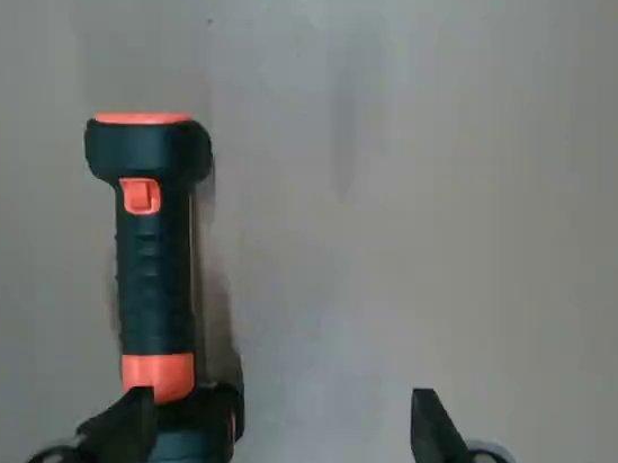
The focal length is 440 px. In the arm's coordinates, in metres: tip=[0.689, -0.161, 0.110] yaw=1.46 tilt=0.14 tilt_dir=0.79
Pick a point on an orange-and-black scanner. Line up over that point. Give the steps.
Orange-and-black scanner: pixel (153, 157)
Where the gripper would land: (278, 303)
Error right in the image ≈ -0.049 m
Error up in the image ≈ 0.084 m
Image right, in the arm's axes = (cos(yaw), sin(yaw)) = (cos(1.46), sin(1.46)) = (0.111, 0.994)
Image up, in the arm's axes = (-sin(yaw), cos(yaw)) = (-0.994, 0.111)
Move = error right * image right + error up * image up = -0.049 * (0.111, 0.994) + 0.084 * (-0.994, 0.111) = (-0.089, -0.039) m
New position = tip + move = (0.689, -0.161) + (-0.089, -0.039) = (0.600, -0.200) m
Distance to move = sqrt((-0.089)^2 + (-0.039)^2) = 0.097 m
Lined up before the move (within 0.02 m)? 0.097 >= 0.02, so no
